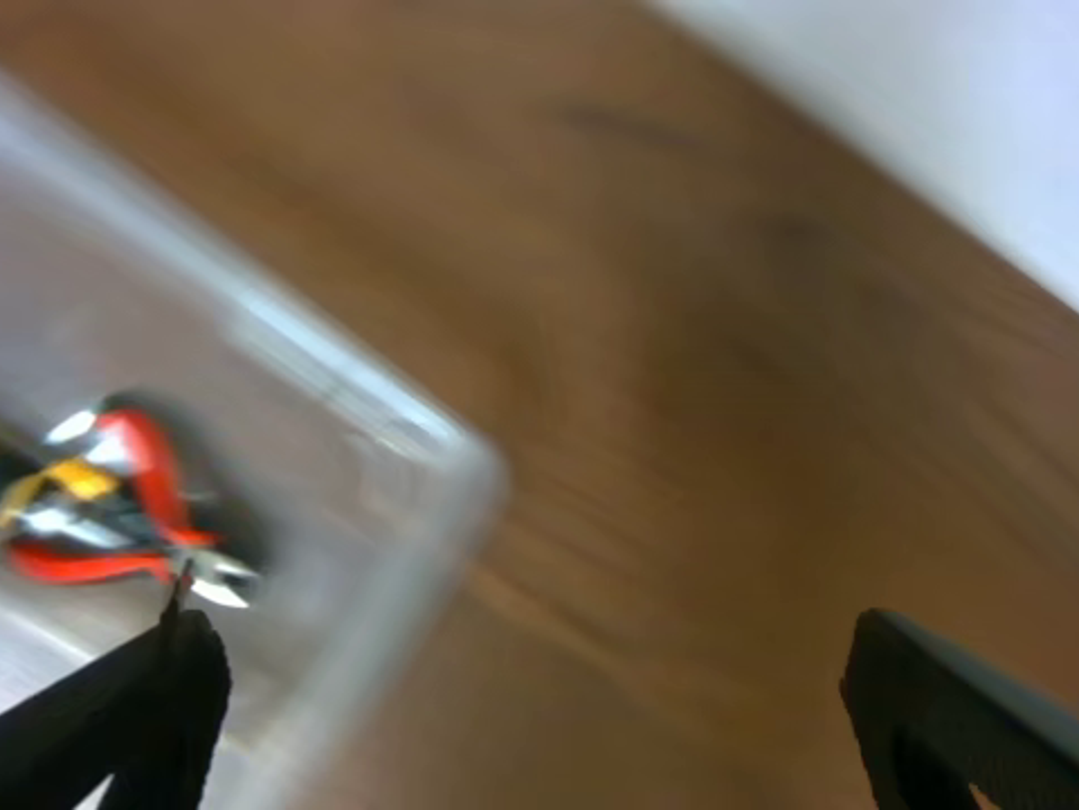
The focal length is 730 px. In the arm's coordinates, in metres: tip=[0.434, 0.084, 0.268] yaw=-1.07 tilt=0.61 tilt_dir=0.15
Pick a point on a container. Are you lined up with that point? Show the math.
Container: pixel (30, 291)
Spot straight below the gripper: (401, 547)
Error right in the image ≈ -0.178 m
Error up in the image ≈ 0.120 m
Image right, in the arm's axes = (cos(yaw), sin(yaw)) = (cos(-1.07), sin(-1.07)) = (0.480, -0.877)
Image up, in the arm's axes = (-sin(yaw), cos(yaw)) = (0.877, 0.480)
Move = error right × image right + error up × image up = -0.178 × (0.480, -0.877) + 0.120 × (0.877, 0.480) = (0.020, 0.214) m
Target = tip + move = (0.434, 0.084) + (0.020, 0.214) = (0.454, 0.298) m
Length of the move = √(0.020² + 0.214²) = 0.215 m
Lined up (within 0.02 m)? 0.215 ≥ 0.02, so no
